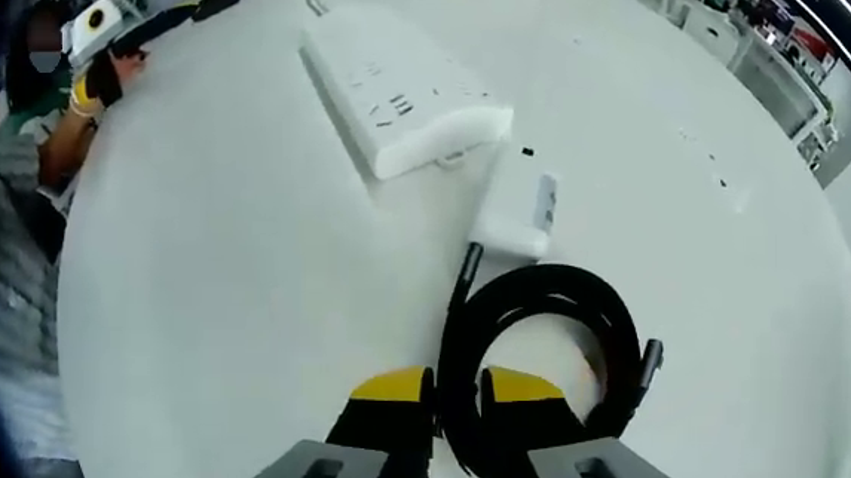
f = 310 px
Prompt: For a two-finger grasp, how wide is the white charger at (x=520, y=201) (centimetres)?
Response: approximately 3.1 cm

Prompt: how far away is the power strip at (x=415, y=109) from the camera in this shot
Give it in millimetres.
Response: approximately 160 mm

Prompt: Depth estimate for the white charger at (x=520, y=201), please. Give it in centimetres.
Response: approximately 13.0 cm

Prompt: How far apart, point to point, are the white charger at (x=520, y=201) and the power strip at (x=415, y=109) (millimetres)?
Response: approximately 79 mm

